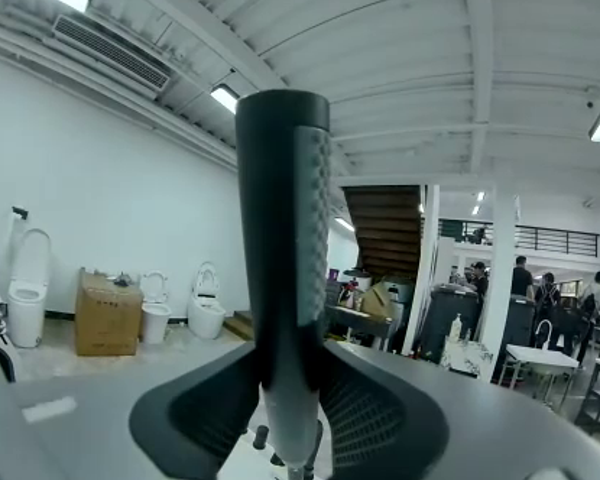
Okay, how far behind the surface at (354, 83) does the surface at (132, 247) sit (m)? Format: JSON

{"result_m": 0.61}

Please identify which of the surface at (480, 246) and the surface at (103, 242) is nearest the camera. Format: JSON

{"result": "surface at (103, 242)"}

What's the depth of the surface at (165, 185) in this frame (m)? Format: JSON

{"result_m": 2.59}

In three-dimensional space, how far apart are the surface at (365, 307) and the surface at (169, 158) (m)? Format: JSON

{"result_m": 3.23}

